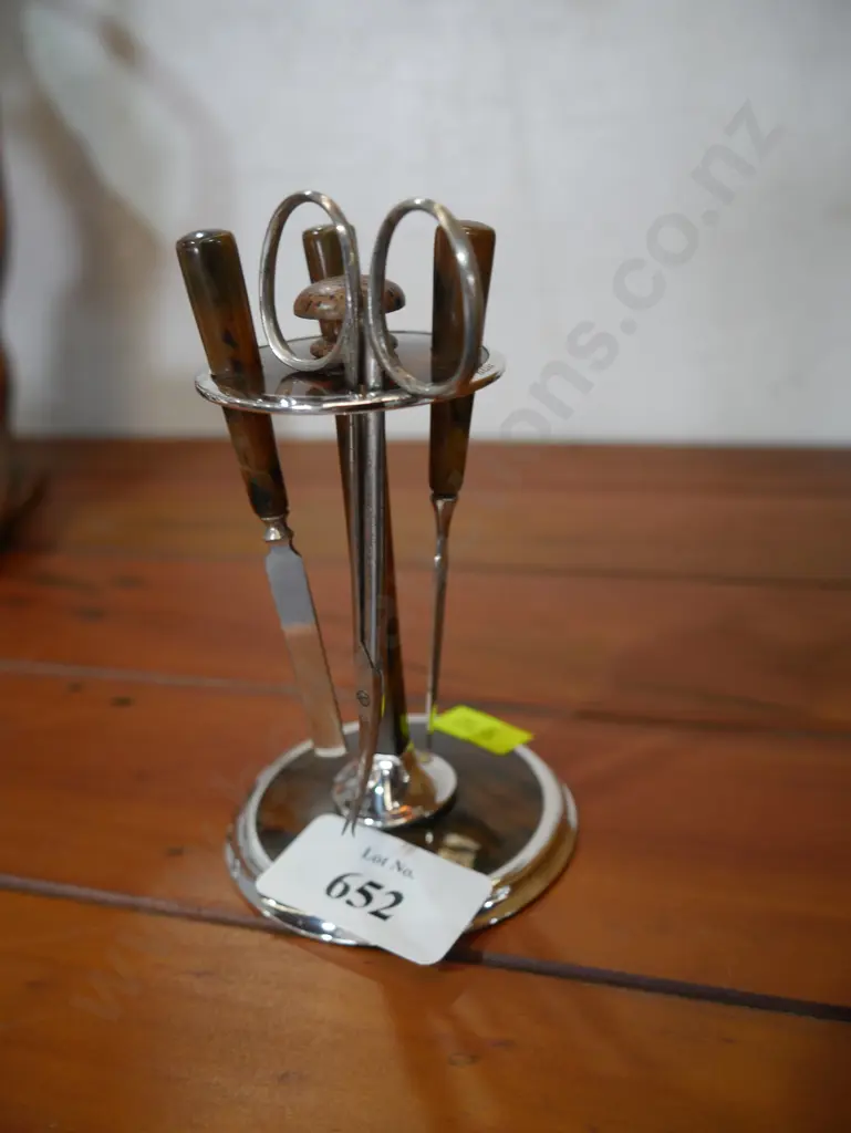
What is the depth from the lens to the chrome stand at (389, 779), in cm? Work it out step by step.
Edges: (340, 208), (403, 960)
Real span parallel to the image plane ~ 13.3 cm
Apparent span = sqrt((403 - 340)**2 + (960 - 208)**2) = 755 px
Focal length ~ 1050 px
Depth = focal length * real span / apparent span = 1050 * 13.3 / 755 = 18.5 cm
